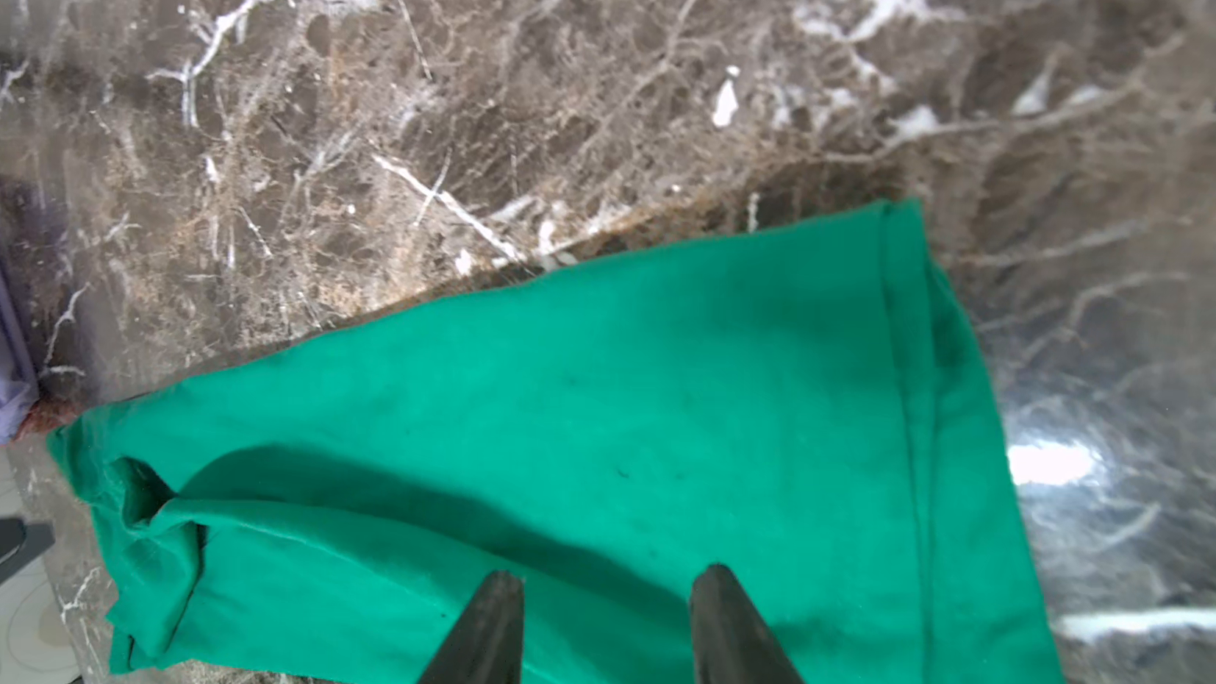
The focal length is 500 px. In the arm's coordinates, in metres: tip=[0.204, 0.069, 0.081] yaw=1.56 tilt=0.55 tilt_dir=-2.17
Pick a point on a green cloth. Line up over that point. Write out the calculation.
Green cloth: pixel (631, 420)
Where the gripper would land: (706, 455)
Offset right in the picture: about -0.025 m
Offset up in the picture: about 0.006 m
Picture right, in the arm's axes = (cos(yaw), sin(yaw)) = (cos(1.56), sin(1.56)) = (0.011, 1.000)
Picture up, in the arm's axes = (-sin(yaw), cos(yaw)) = (-1.000, 0.011)
Move = offset right * picture right + offset up * picture up = -0.025 * (0.011, 1.000) + 0.006 * (-1.000, 0.011) = (-0.006, -0.025) m
Target = tip + move = (0.204, 0.069) + (-0.006, -0.025) = (0.198, 0.044) m
Length of the move = sqrt((-0.006)^2 + (-0.025)^2) = 0.026 m
Lined up before moving (within 0.02 m)? 0.026 >= 0.02, so no
